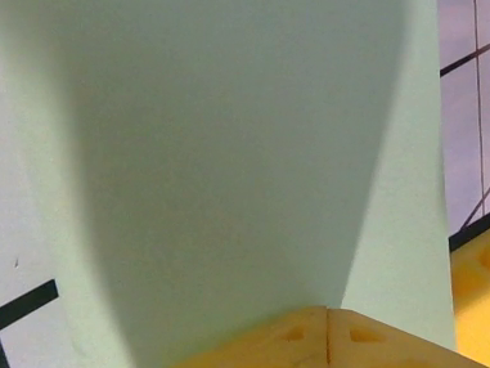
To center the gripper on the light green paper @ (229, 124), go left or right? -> Left.
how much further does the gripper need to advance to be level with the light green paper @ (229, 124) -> 1.0 centimeters.
